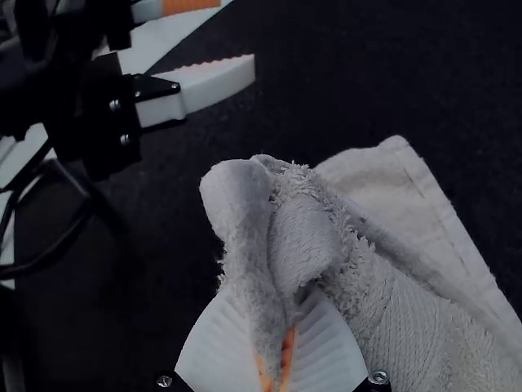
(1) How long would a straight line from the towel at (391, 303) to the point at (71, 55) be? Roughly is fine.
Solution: Approximately 20 centimeters.
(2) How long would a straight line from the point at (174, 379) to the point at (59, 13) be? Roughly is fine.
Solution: Approximately 20 centimeters.
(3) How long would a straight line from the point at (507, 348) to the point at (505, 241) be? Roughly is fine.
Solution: Approximately 6 centimeters.
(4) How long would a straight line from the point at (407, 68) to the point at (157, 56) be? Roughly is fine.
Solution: Approximately 27 centimeters.
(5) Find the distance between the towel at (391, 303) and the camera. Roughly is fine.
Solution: Around 15 centimeters.
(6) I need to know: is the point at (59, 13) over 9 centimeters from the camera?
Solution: yes
